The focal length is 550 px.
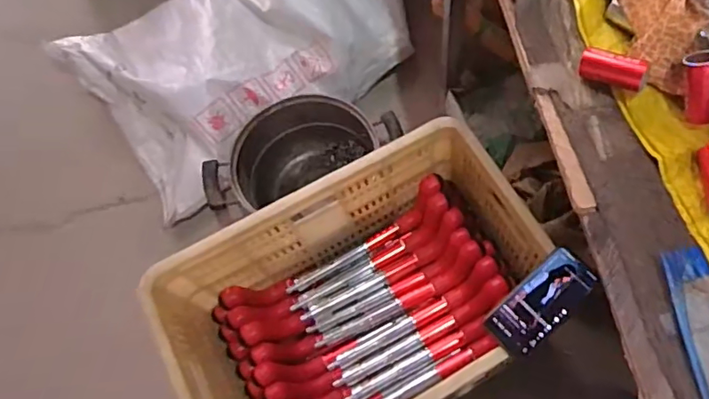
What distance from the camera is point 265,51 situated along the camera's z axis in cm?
116.2

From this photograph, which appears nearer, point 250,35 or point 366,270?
point 366,270

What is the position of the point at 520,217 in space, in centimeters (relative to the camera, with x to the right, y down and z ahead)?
(24.4, 2.6, 77.2)

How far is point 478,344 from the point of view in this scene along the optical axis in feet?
2.874

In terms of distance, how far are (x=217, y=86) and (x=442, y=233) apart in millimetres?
527

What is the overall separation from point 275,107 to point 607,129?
0.678m

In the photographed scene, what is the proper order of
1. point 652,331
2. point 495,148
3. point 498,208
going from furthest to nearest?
point 495,148 > point 498,208 > point 652,331

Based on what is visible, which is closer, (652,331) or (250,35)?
(652,331)

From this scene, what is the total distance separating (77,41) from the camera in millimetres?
1218

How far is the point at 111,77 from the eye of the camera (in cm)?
116.8

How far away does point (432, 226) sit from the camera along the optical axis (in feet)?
3.132

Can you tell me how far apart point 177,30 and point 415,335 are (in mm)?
808

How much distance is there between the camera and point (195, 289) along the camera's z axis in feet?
2.932

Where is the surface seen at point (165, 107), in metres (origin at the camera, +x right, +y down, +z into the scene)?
(-0.366, -0.180, 1.162)

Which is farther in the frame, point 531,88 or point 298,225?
point 298,225

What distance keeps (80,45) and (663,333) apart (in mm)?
1206

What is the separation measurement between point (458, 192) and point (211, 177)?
44.8 centimetres

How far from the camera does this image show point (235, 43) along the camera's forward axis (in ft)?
3.796

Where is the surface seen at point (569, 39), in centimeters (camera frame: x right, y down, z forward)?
(22.3, -16.6, 54.4)

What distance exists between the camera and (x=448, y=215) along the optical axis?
92.0 centimetres

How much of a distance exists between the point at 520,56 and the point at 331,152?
689 mm

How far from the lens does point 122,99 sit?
123.4 cm

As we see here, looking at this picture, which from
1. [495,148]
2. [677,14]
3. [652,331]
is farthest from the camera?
[495,148]
